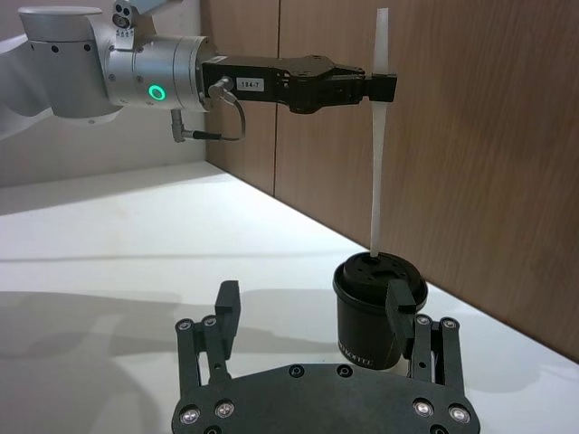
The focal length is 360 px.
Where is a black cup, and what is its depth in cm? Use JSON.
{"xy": [366, 343], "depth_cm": 33.8}
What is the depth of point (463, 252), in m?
0.468
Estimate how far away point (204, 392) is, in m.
0.114
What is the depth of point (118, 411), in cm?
31.6
